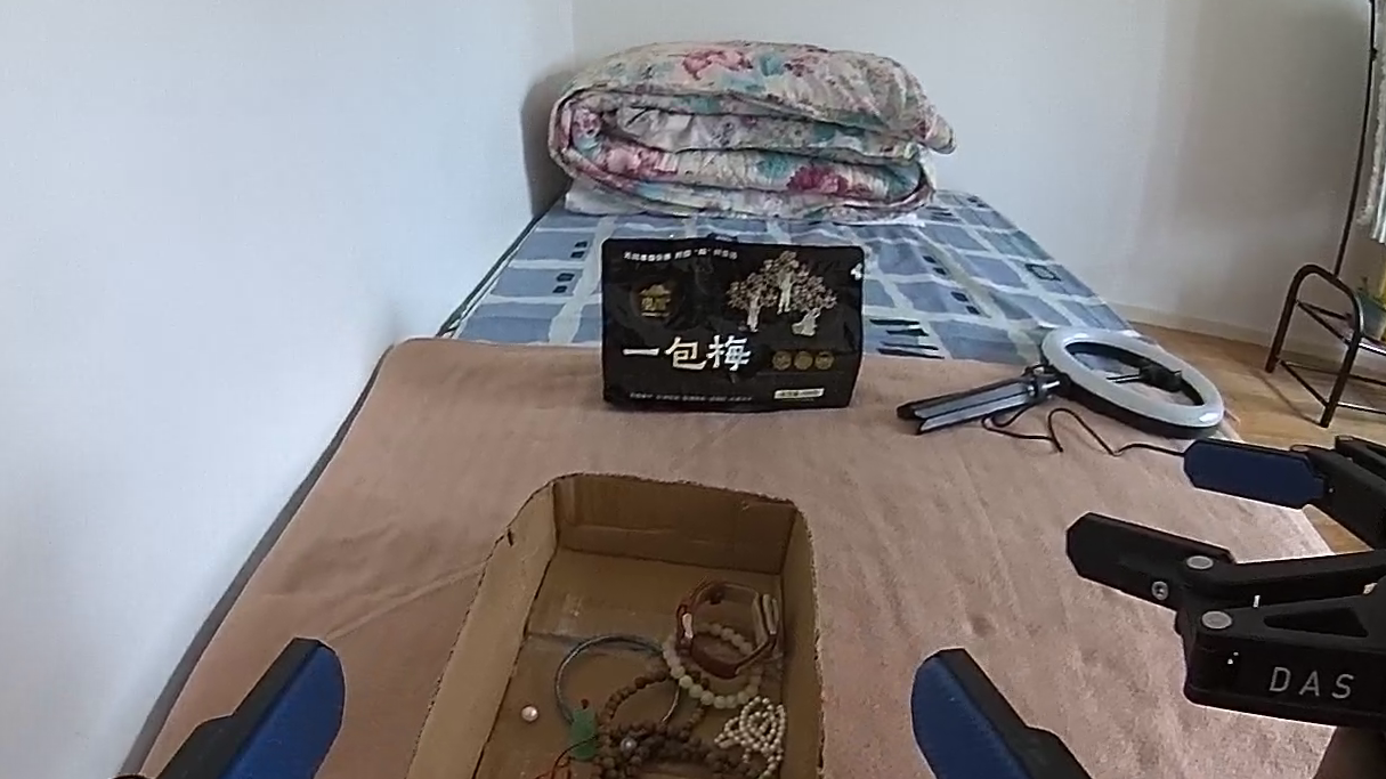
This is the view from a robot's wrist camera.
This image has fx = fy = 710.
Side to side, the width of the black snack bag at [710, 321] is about 15.1 centimeters.
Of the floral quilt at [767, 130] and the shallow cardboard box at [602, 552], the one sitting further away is the floral quilt.
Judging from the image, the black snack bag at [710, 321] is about 23.3 centimeters long.
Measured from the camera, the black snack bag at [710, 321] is 60.2 centimeters away.
